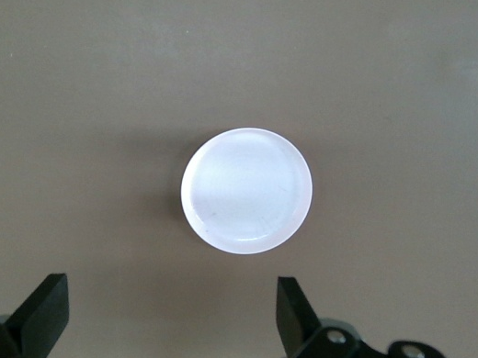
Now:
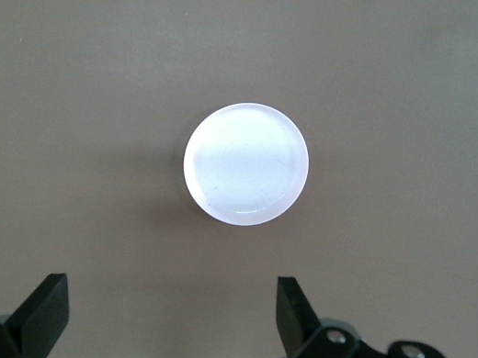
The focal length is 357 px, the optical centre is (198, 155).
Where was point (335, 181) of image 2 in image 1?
[338, 209]
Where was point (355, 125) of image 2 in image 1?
[361, 152]
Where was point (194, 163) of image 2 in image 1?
[191, 189]
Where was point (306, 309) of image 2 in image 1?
on the gripper
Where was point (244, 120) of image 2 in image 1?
[246, 145]
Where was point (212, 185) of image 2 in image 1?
[211, 211]
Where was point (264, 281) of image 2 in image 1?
[262, 310]
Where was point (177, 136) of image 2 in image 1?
[175, 159]
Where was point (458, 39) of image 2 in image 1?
[471, 65]
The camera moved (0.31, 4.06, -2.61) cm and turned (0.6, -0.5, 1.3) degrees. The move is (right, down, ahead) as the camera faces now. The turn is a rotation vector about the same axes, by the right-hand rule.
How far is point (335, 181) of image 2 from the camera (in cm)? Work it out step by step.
Same point in image 1: (338, 209)
Lens distortion: small
With the camera's turn undone = (338, 209) rotated by (-0.6, 0.5, -1.3) degrees = (343, 210)
Parallax in y = 210 - 181 = 29 px
Pixels from centre = 210 - 155 = 55 px
Depth = (focal length * move down - pixels from centre * move ahead) / parallax = (357 * 4.06 - 55 * (-2.61)) / 29 = (1449.42 - (-143.55)) / 29 = 1592.97 / 29 = 54.9 cm
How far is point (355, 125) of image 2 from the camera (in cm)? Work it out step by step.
Same point in image 1: (361, 152)
Lens distortion: small
With the camera's turn undone = (361, 152) rotated by (-0.6, 0.5, -1.3) degrees = (365, 152)
Parallax in y = 152 - 125 = 27 px
Pixels from centre = 152 - 155 = -3 px
Depth = (focal length * move down - pixels from centre * move ahead) / parallax = (357 * 4.06 - (-3) * (-2.61)) / 27 = (1449.42 - 7.83) / 27 = 1441.59 / 27 = 53.4 cm
